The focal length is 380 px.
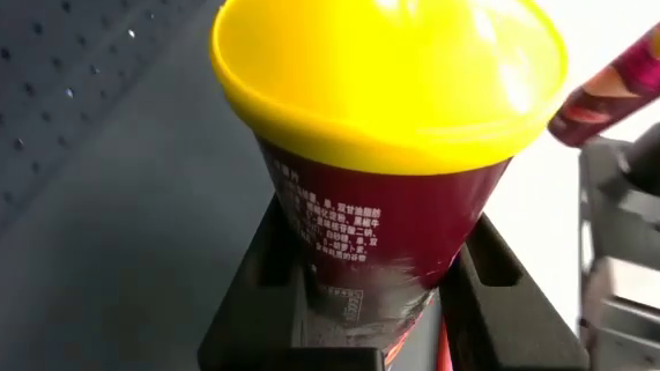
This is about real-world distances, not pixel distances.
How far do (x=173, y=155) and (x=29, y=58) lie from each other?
0.10 metres

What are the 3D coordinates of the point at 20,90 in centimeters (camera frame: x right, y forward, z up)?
(-19.0, 23.4, 5.8)

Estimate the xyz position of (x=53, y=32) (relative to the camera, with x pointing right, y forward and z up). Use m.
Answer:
(-0.178, 0.246, 0.098)

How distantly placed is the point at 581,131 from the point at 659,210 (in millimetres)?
164

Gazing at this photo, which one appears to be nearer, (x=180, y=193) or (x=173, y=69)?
(x=180, y=193)

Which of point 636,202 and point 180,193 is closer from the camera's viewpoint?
point 180,193

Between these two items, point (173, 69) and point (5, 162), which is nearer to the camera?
point (5, 162)

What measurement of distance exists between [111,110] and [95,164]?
5.5 centimetres

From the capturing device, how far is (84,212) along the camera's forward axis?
0.857 feet

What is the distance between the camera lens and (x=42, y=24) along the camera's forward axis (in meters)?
0.24

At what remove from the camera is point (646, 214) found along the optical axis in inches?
18.74

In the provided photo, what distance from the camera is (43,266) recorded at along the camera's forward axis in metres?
0.24

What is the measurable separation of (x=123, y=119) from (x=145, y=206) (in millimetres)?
86

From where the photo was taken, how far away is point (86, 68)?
0.925ft

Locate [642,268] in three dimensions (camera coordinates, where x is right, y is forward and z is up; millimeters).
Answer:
(366, 430, -98)

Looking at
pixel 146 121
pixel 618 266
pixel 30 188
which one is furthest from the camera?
pixel 618 266

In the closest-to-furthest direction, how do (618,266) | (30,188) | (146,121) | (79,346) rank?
(79,346) < (30,188) < (146,121) < (618,266)

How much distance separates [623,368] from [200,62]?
0.54m

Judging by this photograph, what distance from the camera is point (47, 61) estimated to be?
0.814 feet

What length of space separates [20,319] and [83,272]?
38mm

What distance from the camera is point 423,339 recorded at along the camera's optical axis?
0.24 meters

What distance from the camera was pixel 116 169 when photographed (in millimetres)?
282

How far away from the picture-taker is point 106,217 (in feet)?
0.86
